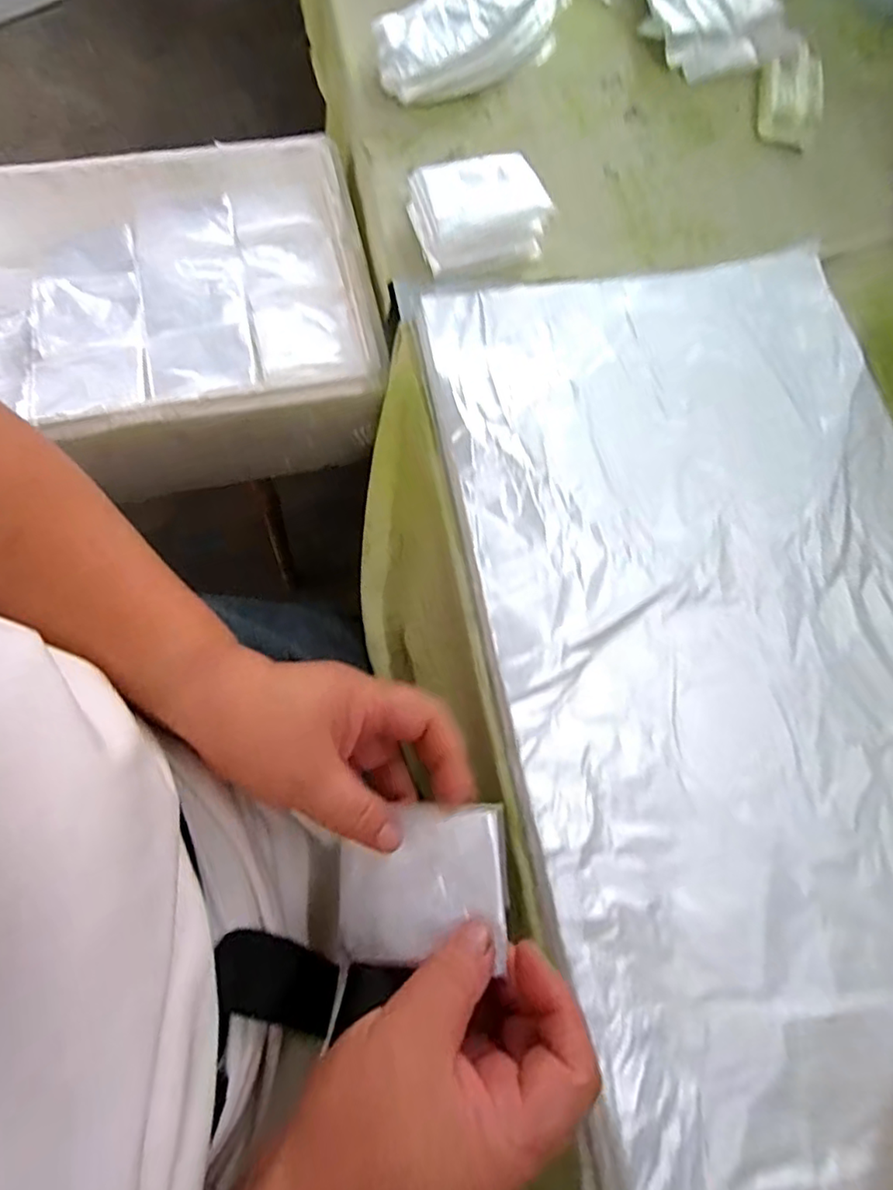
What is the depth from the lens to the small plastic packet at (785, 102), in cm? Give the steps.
Edge pixels: (800, 40), (794, 151)
Physical size across the line of sight ≈ 9.4 cm
Size in the image = sqrt((800 - 794)^2 + (151 - 40)^2) = 111 px
Focal length ≈ 590 px
Depth = focal length * physical size / size in the image = 590 * 9.4 / 111 = 50.0 cm
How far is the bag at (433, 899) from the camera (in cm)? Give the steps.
Edge pixels: (338, 888), (506, 888)
Physical size across the line of sight ≈ 8.1 cm
Size in the image = 506 - 338 = 168 px
Depth = focal length * physical size / size in the image = 590 * 8.1 / 168 = 28.4 cm
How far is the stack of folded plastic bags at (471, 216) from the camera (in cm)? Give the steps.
Edge pixels: (406, 211), (555, 211)
Physical size across the line of sight ≈ 10.8 cm
Size in the image = 555 - 406 = 149 px
Depth = focal length * physical size / size in the image = 590 * 10.8 / 149 = 42.8 cm
